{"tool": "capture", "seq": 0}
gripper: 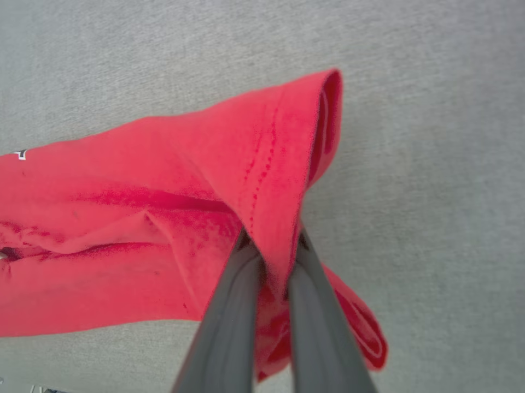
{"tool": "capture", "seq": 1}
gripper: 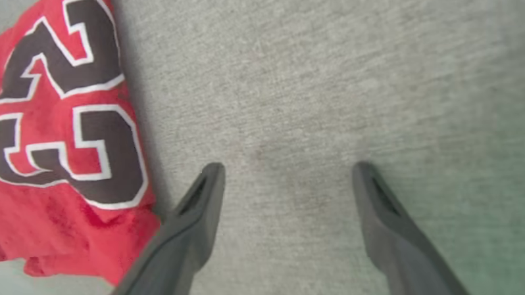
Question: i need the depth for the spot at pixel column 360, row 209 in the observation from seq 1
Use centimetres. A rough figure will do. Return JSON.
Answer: {"answer_cm": 9}

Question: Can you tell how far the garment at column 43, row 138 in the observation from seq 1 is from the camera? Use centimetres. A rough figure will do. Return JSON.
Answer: {"answer_cm": 13}

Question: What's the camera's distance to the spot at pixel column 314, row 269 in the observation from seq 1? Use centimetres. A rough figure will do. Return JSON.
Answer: {"answer_cm": 11}

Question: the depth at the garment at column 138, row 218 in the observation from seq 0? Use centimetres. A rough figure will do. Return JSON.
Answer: {"answer_cm": 19}

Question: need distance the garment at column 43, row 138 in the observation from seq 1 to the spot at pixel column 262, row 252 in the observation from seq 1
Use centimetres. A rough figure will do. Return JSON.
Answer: {"answer_cm": 10}

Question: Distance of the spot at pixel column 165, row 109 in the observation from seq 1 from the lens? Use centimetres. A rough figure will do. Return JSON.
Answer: {"answer_cm": 14}

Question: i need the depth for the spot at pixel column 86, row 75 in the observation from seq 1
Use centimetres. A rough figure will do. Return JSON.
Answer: {"answer_cm": 13}

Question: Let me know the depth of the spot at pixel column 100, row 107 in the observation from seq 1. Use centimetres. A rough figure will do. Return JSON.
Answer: {"answer_cm": 13}

